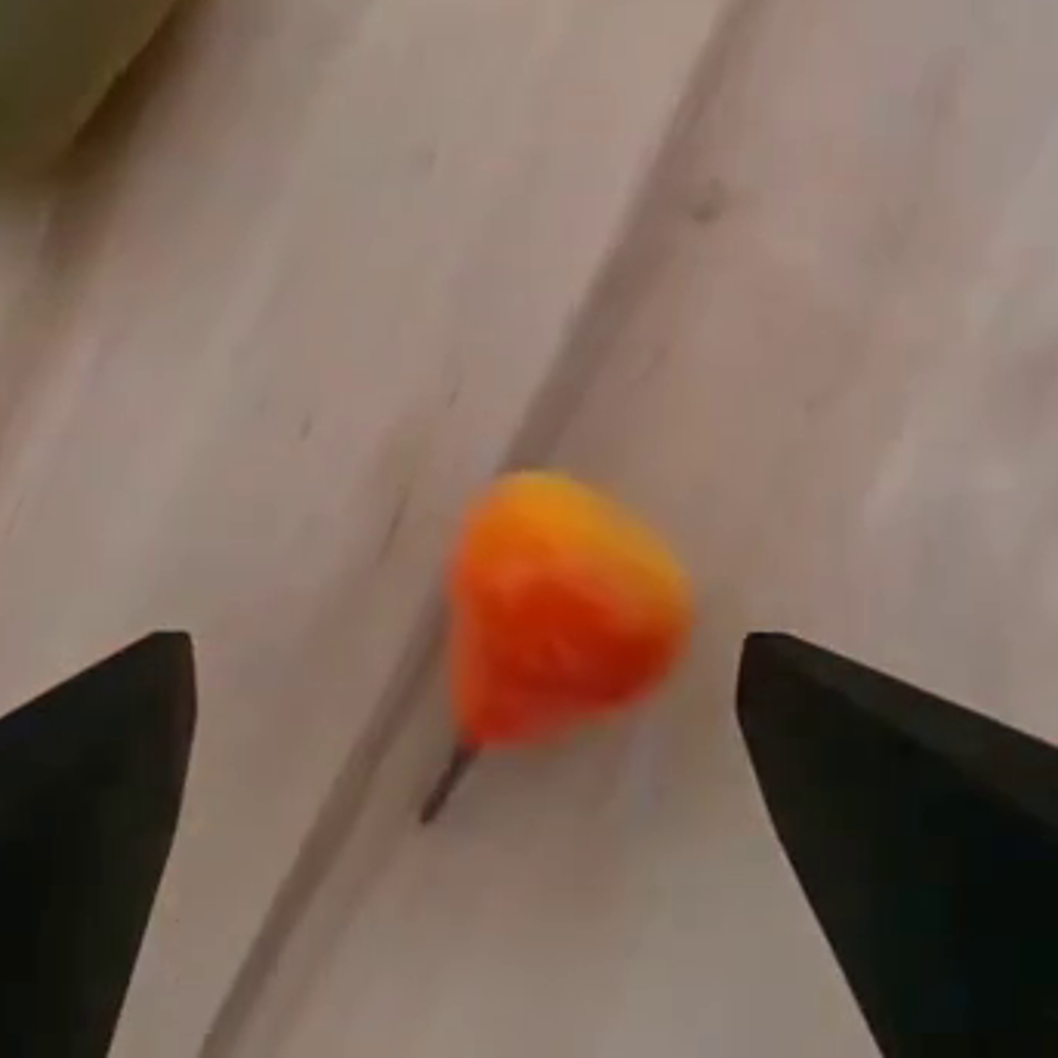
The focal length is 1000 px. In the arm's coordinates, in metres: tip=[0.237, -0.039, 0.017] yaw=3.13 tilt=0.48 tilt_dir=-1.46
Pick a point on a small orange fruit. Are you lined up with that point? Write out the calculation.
Small orange fruit: at (556, 603)
Spot straight below the gripper: (475, 683)
Offset right in the image ≈ 0.009 m
Offset up in the image ≈ 0.009 m
Image right, in the arm's axes = (cos(yaw), sin(yaw)) = (cos(3.13), sin(3.13)) = (-1.000, 0.012)
Image up, in the arm's axes = (-sin(yaw), cos(yaw)) = (-0.012, -1.000)
Move = offset right × image right + offset up × image up = 0.009 × (-1.000, 0.012) + 0.009 × (-0.012, -1.000) = (-0.009, -0.009) m
Goal = tip + move = (0.237, -0.039) + (-0.009, -0.009) = (0.228, -0.048) m
Distance to move = √((-0.009)² + (-0.009)²) = 0.013 m
Lined up (within 0.02 m)? 0.013 < 0.02, so yes
